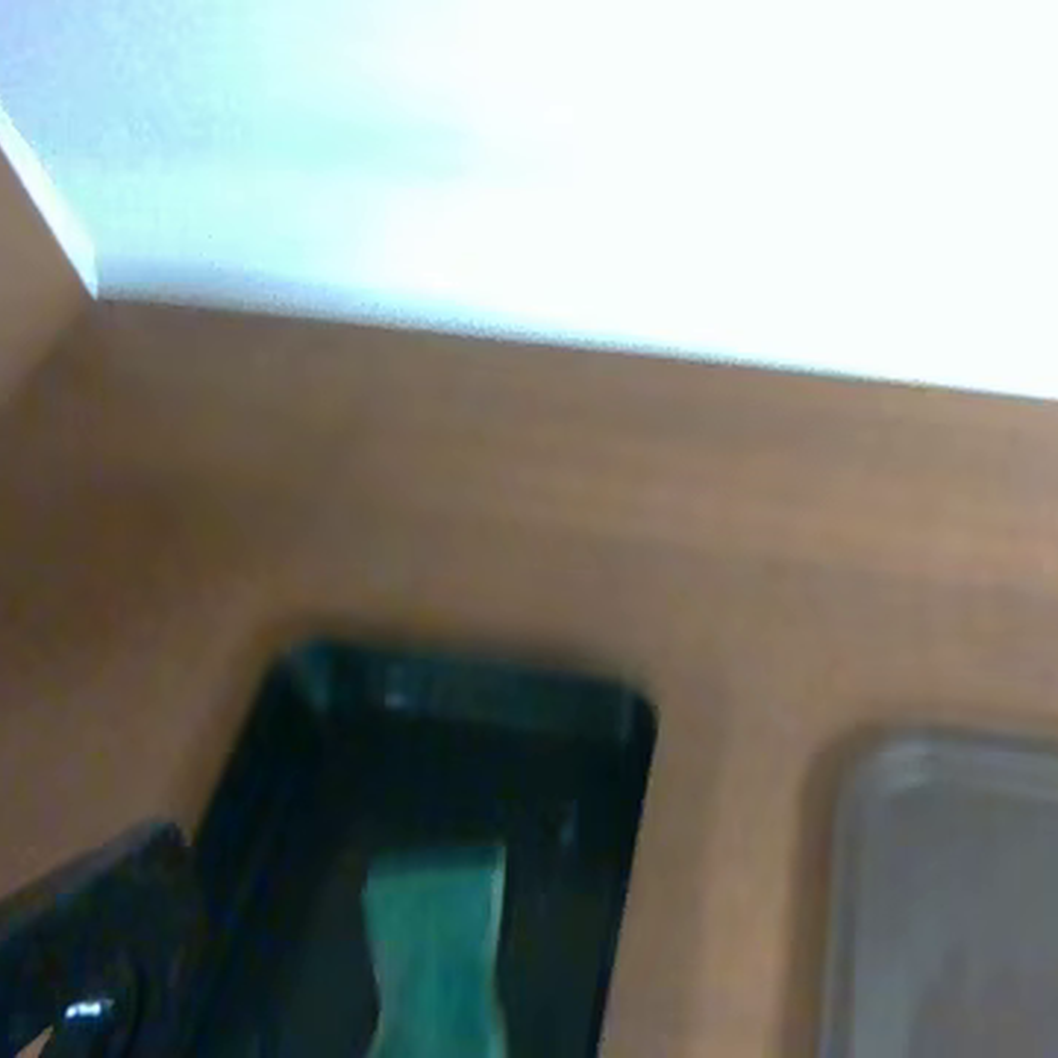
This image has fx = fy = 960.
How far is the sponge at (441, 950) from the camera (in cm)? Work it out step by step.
True size ≈ 5.2 cm
Opposite edges: (368, 950), (498, 950)
Apparent size = 498 - 368 = 130 px
Distance from the camera = focal length * true size / apparent size = 960 * 5.2 / 130 = 38.4 cm
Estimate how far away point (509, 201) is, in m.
0.549
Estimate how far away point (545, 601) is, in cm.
50.8
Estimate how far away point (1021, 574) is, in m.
0.510
